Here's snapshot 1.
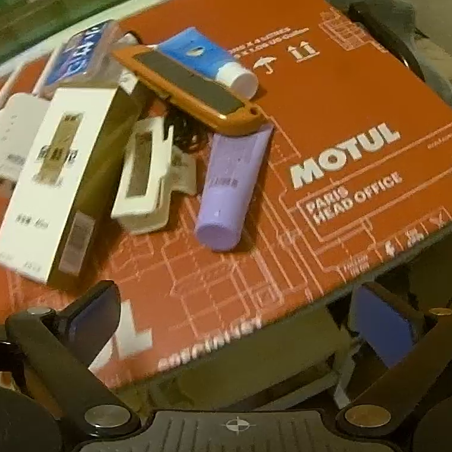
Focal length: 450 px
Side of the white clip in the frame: left.
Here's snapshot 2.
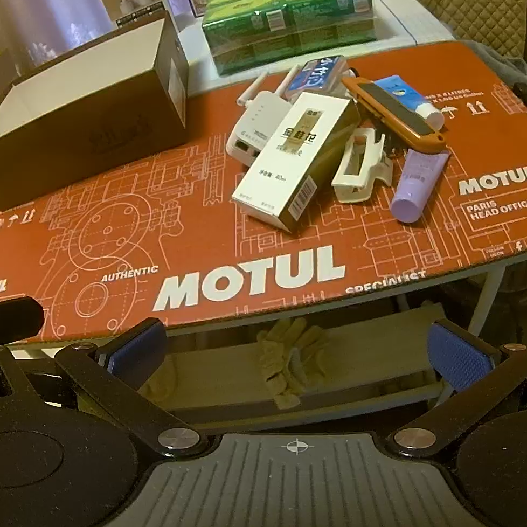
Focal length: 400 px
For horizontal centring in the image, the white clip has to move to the left.
